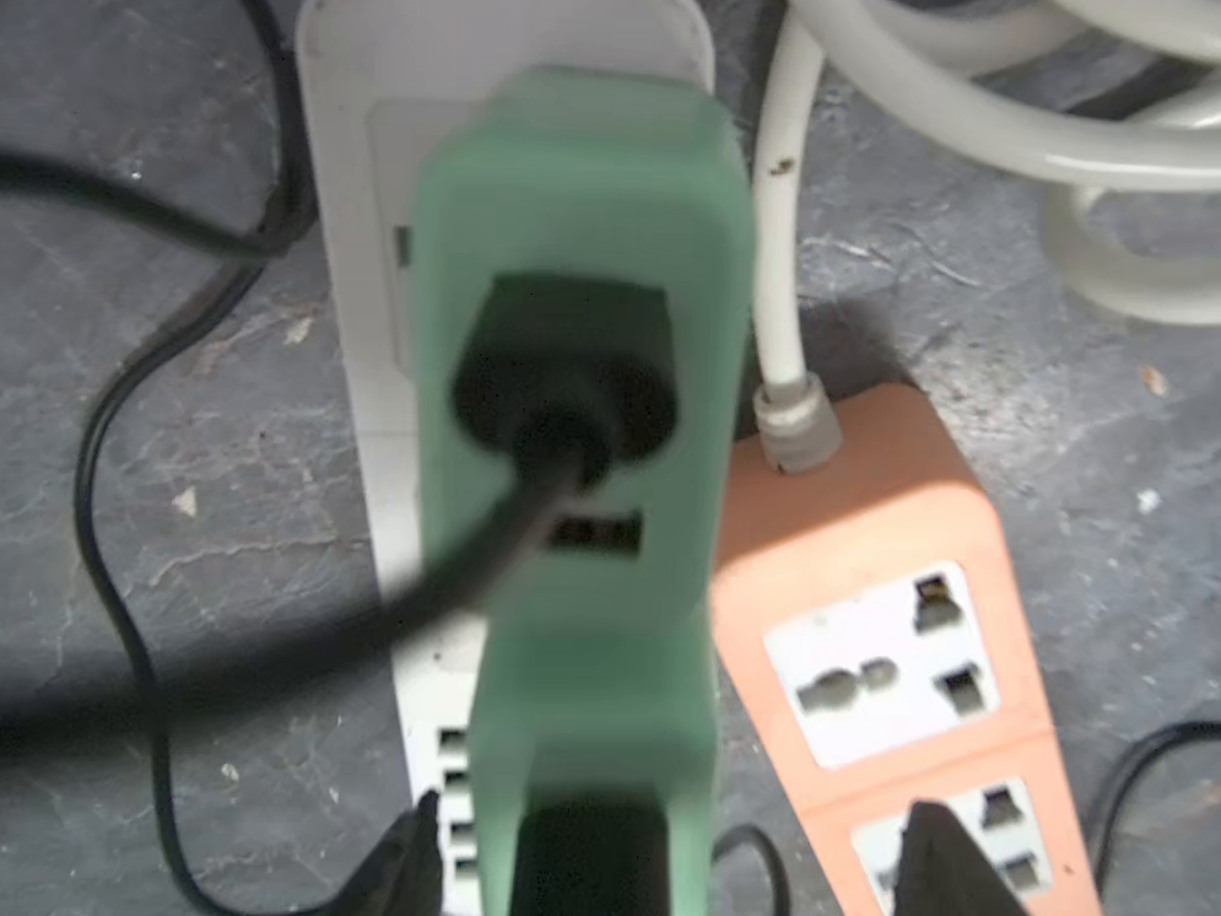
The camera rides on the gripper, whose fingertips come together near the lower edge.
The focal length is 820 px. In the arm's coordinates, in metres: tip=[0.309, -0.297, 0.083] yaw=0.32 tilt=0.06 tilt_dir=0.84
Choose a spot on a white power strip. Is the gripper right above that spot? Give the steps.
White power strip: pixel (367, 77)
Going straight down, the gripper lands at: (664, 873)
Offset right in the picture ~ -0.033 m
Offset up in the picture ~ 0.078 m
Picture right, in the arm's axes = (cos(yaw), sin(yaw)) = (cos(0.32), sin(0.32)) = (0.949, 0.315)
Picture up, in the arm's axes = (-sin(yaw), cos(yaw)) = (-0.315, 0.949)
Move = offset right * picture right + offset up * picture up = -0.033 * (0.949, 0.315) + 0.078 * (-0.315, 0.949) = (-0.056, 0.064) m
Goal = tip + move = (0.309, -0.297) + (-0.056, 0.064) = (0.253, -0.233) m
Length of the move = sqrt((-0.056)**2 + 0.064**2) = 0.085 m
Lined up (within 0.02 m)? 0.085 >= 0.02, so no
